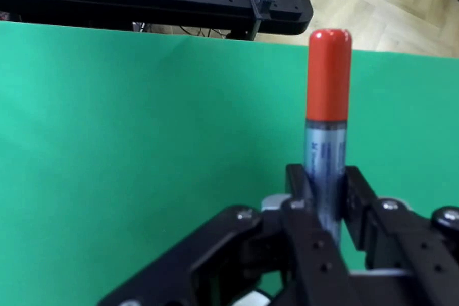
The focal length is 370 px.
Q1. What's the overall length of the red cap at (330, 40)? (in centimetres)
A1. 3.7 centimetres

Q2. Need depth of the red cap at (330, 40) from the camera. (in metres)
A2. 0.148 metres

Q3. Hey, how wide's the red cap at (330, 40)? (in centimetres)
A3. 1.7 centimetres

